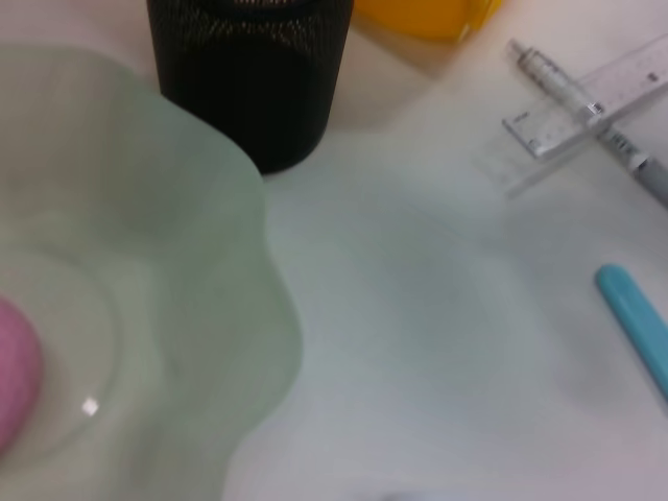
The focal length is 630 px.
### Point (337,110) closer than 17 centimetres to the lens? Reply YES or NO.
NO

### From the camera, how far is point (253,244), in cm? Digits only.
22.8

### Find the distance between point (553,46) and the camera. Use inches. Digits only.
14.2

